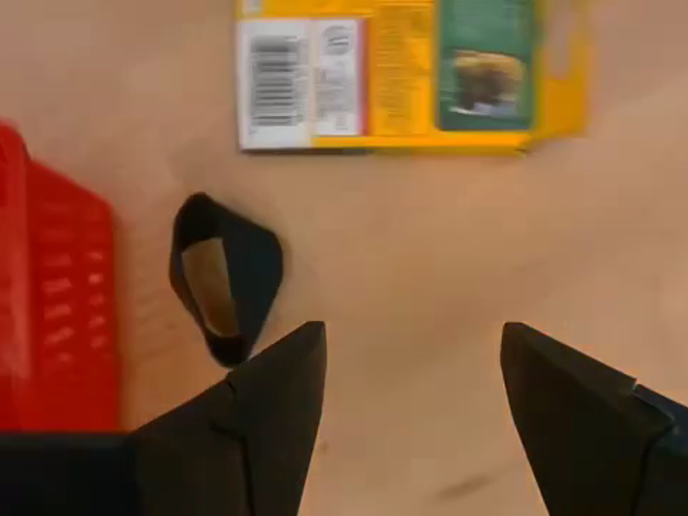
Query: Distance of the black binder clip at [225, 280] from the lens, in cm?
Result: 17 centimetres
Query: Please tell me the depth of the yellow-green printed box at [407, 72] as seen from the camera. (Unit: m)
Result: 0.15 metres
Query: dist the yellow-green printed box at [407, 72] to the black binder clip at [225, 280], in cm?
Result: 9 centimetres
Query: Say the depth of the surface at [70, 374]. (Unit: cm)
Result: 14 centimetres
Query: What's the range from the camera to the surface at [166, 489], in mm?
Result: 40 millimetres
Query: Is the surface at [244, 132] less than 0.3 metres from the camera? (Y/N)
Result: Y
